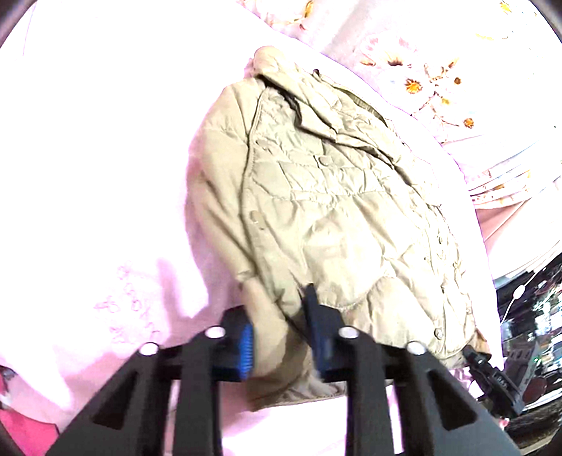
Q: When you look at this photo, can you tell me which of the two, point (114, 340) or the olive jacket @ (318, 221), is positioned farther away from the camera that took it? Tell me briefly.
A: The olive jacket @ (318, 221), by depth.
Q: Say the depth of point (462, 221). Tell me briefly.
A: 0.634 m from the camera.
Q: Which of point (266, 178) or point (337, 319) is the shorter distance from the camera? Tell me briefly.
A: Point (337, 319).
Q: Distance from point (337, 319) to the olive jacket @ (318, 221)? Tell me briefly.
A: Straight line: 0.093 m.
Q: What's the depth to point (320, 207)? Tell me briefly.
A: Maybe 0.183 m.
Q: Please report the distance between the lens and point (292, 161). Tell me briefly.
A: 0.203 m from the camera.
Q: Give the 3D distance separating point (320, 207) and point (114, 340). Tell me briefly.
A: Around 0.179 m, point to point.
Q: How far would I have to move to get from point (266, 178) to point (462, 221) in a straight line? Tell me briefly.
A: Around 0.824 m, point to point.
